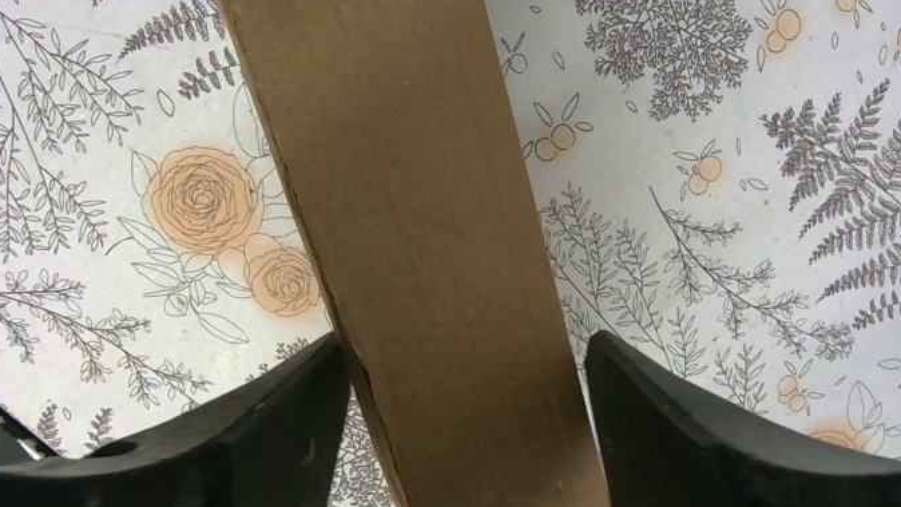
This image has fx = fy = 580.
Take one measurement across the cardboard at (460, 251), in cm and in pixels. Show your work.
Real size ~ 4.8 cm
Edge pixels: (323, 287), (541, 231)
Apparent size = sqrt((541 - 323)**2 + (287 - 231)**2) = 225 px
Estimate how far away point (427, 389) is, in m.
0.123
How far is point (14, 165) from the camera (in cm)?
20.1
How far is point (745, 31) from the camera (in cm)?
21.7
